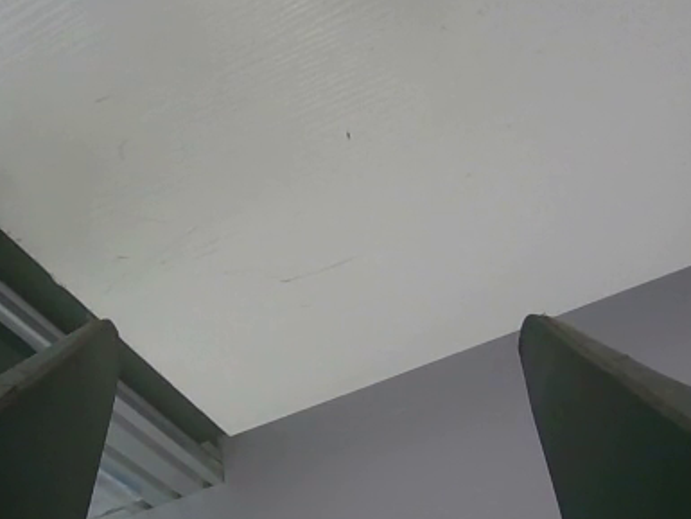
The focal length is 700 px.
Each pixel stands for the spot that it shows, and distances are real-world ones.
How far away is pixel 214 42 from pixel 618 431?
0.806ft

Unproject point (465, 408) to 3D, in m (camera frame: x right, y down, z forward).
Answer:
(0.092, 0.116, 0.566)

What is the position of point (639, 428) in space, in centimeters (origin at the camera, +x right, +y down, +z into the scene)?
(3.9, 2.3, 10.0)

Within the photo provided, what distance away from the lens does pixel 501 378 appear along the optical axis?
570 mm

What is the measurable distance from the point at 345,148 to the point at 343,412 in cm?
29.9

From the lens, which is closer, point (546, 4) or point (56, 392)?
point (56, 392)

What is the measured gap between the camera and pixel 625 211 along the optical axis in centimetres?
43.9

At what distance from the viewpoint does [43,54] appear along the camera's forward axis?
0.929 feet

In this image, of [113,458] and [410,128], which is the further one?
[113,458]

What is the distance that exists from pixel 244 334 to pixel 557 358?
0.344m

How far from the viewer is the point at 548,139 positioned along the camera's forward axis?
0.383 m

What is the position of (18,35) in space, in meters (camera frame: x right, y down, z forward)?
(-0.135, -0.093, 0.274)

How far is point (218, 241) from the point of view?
0.388 metres

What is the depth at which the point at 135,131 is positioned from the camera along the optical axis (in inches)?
12.71

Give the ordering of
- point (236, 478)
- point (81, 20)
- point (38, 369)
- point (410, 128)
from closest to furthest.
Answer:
point (38, 369) < point (81, 20) < point (410, 128) < point (236, 478)

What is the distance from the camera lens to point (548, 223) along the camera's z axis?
0.434m

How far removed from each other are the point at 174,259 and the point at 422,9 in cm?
18.9

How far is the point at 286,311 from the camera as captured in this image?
447 mm

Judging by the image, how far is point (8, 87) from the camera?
0.290 m

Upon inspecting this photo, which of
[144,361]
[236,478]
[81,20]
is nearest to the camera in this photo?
[81,20]

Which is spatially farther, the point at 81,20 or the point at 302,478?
the point at 302,478

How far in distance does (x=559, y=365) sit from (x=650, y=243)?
0.376 meters

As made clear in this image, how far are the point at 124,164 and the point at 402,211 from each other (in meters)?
0.157
